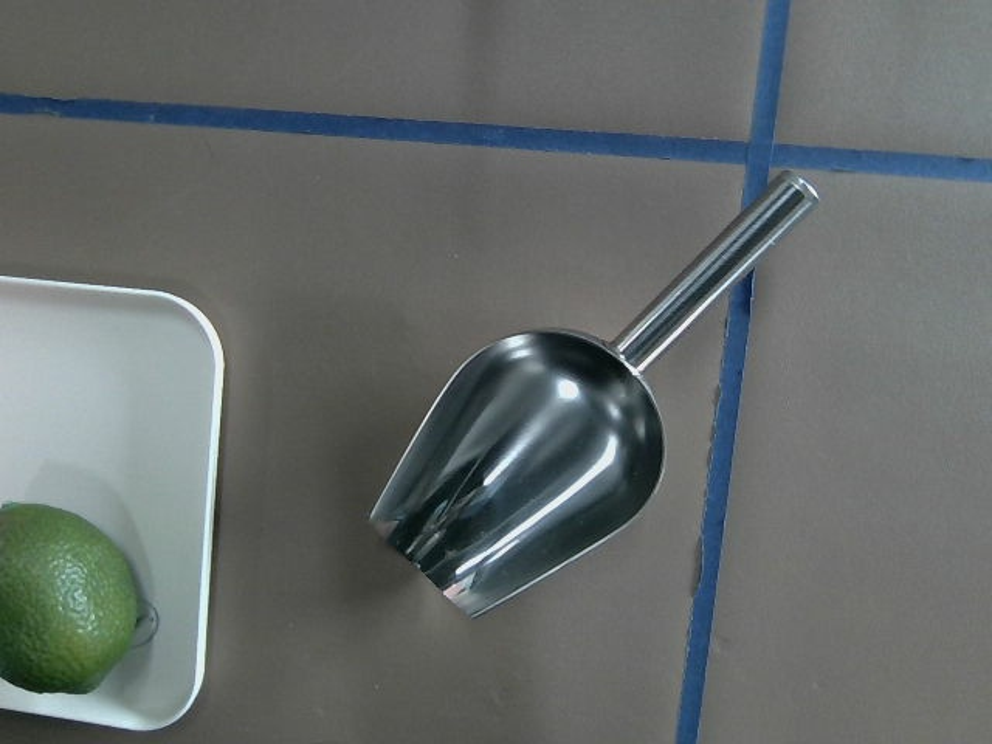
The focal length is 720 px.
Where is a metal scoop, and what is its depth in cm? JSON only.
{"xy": [535, 456], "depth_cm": 31.0}
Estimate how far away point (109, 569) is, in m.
0.339
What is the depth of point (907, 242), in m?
0.318
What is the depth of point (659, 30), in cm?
32.1
